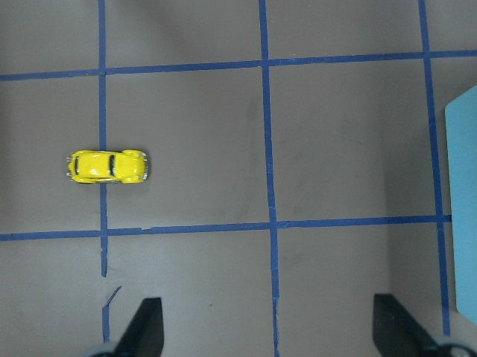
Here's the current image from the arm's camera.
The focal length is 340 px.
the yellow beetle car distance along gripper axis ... 32.5 centimeters
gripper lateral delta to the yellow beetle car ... Left 22.1 centimeters
